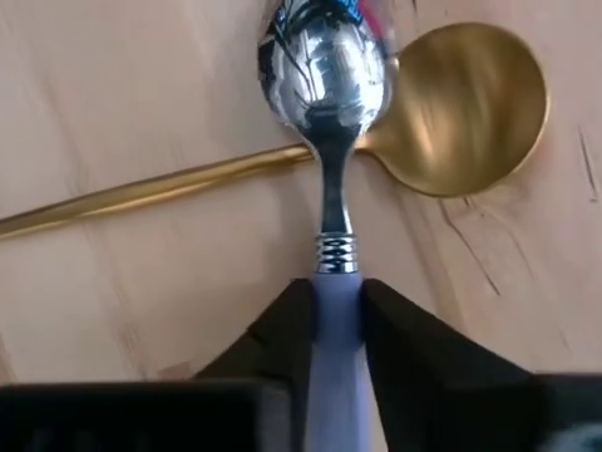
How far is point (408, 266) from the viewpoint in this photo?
0.100m

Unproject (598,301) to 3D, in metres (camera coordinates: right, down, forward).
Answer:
(0.071, 0.018, 0.096)

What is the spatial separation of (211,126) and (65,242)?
0.050 m

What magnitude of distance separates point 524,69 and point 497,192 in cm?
2.8

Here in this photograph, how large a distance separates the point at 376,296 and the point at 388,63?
5.1 centimetres

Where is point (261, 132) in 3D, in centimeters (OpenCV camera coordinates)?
(-1.0, -2.3, 10.1)

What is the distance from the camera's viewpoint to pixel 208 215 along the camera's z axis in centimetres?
10.3

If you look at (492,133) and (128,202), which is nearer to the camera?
(492,133)

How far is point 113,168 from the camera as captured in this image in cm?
10.5

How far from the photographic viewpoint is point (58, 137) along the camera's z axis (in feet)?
0.348

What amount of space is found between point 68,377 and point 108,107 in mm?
74

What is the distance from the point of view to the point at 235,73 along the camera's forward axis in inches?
3.94

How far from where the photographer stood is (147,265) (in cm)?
10.6

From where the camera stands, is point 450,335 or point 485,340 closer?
point 450,335

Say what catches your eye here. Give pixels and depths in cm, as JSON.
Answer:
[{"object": "purple-handled spoon", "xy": [326, 75], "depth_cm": 8.5}, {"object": "gold spoon", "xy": [464, 106], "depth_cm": 8.6}]

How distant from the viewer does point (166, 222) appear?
10.5 cm

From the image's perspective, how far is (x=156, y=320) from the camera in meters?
0.107
